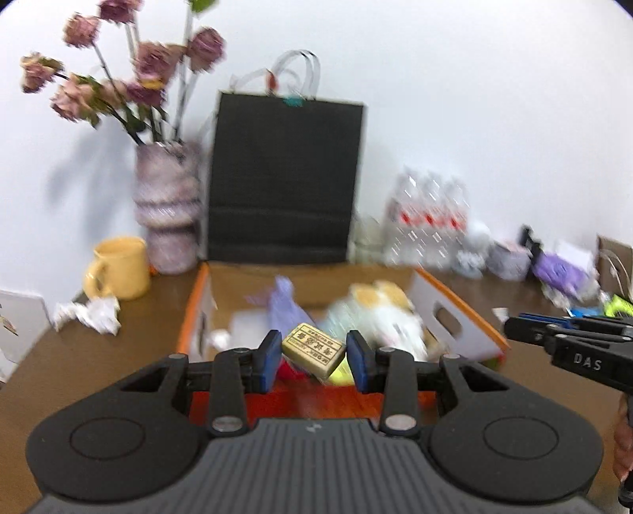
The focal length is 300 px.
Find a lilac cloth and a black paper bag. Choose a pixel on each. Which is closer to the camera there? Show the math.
Lilac cloth: at (282, 308), depth ~ 33.9 cm
Black paper bag: at (285, 181), depth ~ 48.0 cm
Depths: 33.9 < 48.0
Closer to the camera: lilac cloth
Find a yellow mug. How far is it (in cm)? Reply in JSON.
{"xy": [119, 268], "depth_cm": 38.7}
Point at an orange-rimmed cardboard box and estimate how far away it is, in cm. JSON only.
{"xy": [458, 316], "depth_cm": 35.8}
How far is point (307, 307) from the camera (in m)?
0.45
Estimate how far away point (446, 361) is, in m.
0.09
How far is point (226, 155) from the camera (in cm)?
44.8
